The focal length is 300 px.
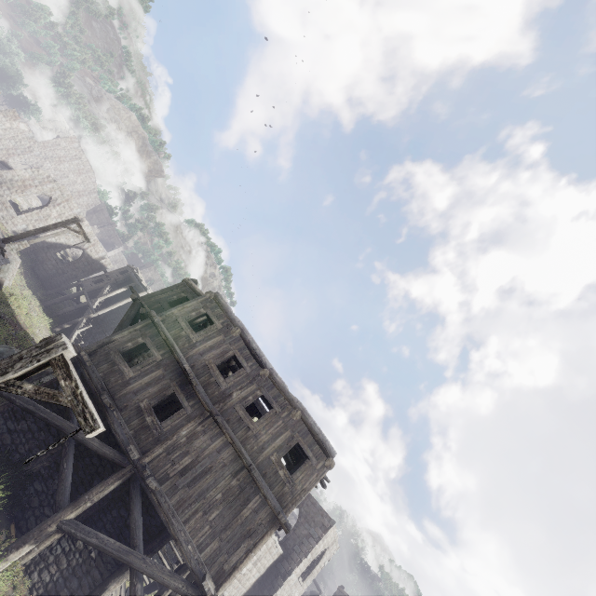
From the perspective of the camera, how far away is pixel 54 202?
35469 mm

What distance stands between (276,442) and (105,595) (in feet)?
23.6

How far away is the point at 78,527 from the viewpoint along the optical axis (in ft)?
29.3

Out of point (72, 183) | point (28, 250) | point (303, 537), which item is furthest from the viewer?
point (72, 183)

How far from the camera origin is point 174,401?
57.8ft

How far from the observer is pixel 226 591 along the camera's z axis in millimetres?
19734

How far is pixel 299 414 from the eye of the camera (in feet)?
40.6

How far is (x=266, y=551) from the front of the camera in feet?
70.4

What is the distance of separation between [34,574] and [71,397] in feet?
36.2

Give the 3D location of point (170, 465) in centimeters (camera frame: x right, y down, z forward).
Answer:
(-442, 582, 1037)

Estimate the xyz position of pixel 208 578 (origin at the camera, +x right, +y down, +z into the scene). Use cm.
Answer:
(-274, 855, 908)

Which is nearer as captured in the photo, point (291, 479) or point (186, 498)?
point (186, 498)

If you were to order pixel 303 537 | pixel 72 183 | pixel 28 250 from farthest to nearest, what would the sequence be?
1. pixel 72 183
2. pixel 28 250
3. pixel 303 537

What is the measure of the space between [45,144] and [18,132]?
1031 centimetres

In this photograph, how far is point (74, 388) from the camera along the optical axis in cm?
411

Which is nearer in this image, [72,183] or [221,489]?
[221,489]

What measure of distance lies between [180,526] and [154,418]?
3538 millimetres

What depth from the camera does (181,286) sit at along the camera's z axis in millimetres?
16125

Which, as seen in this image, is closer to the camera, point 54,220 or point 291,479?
point 291,479

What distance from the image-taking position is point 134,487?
32.4 feet

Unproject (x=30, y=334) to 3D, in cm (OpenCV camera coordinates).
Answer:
(-1946, 267, 2166)

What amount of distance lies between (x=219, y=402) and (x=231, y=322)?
3.53m

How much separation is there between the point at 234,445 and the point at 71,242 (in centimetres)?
3843
